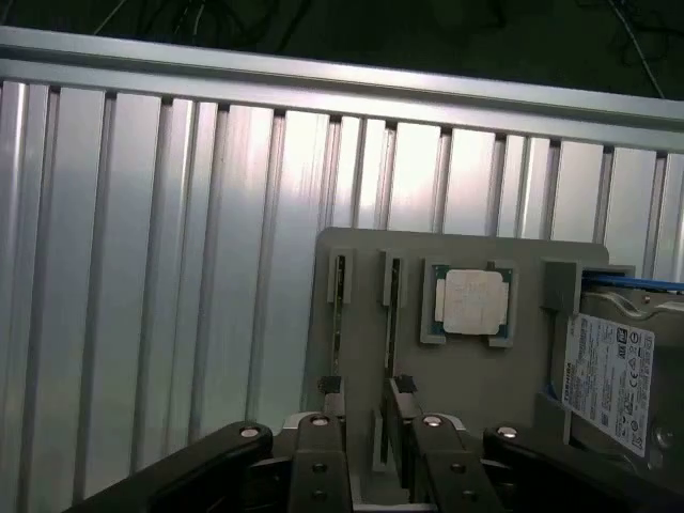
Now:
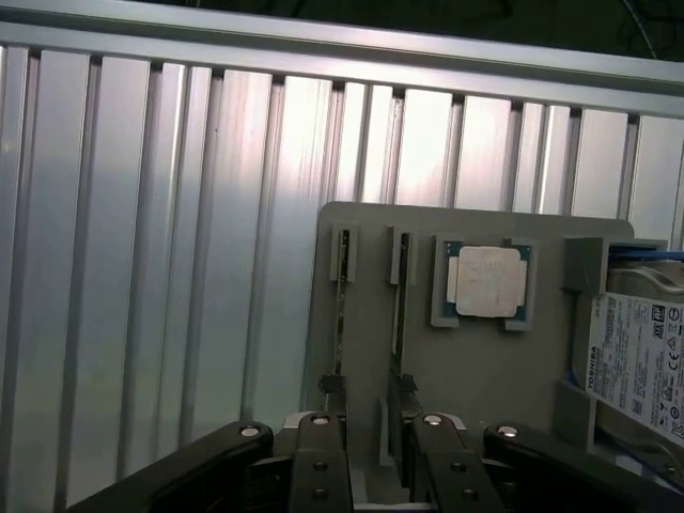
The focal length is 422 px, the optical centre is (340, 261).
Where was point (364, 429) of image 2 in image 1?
[359, 437]
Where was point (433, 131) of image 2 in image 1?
[423, 161]
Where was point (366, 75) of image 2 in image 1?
[361, 109]
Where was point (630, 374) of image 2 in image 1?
[598, 389]
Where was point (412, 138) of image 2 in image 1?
[403, 167]
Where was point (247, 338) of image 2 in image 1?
[250, 352]
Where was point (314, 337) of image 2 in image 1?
[313, 351]
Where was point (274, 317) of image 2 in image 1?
[275, 333]
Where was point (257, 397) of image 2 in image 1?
[259, 406]
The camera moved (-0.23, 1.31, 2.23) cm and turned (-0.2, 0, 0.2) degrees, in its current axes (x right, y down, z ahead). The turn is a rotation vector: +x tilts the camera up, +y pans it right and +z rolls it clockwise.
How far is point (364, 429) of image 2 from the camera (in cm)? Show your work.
Match in image 1: (359, 437)
Lens distortion: small
Corrected for the turn = (359, 437) rotated by (0.2, 0, -0.2) degrees = (360, 435)
Disparity in y = 435 - 429 = 6 px, too small to triangulate
Depth by eye ≈ 27.1 cm
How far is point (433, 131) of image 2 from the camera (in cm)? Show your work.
Match in image 1: (423, 161)
Lens distortion: small
Corrected for the turn = (423, 161) rotated by (0.2, 0, -0.2) degrees = (423, 159)
Disparity in y = 159 - 131 = 28 px
Pixels from centre = 159 - 261 = -102 px
Depth = (focal length · move down - pixels from centre · move ahead) / disparity = (422 · 1.31 - (-102) · 2.23) / 28 = (552.82 - (-227.46)) / 28 = 780.28 / 28 = 27.9 cm
